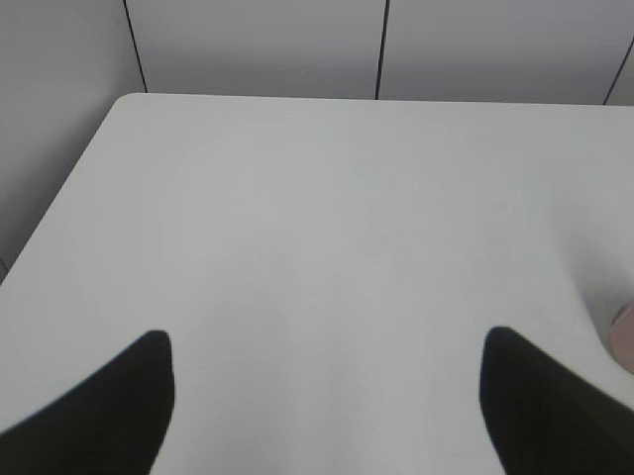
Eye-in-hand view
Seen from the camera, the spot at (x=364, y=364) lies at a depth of 17 inches.
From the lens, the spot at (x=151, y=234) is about 21 inches away.
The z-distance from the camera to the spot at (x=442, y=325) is 18 inches.
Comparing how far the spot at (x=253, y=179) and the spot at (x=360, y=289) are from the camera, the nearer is the spot at (x=360, y=289).
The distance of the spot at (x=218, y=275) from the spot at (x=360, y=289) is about 6 inches.
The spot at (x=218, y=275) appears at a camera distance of 20 inches.
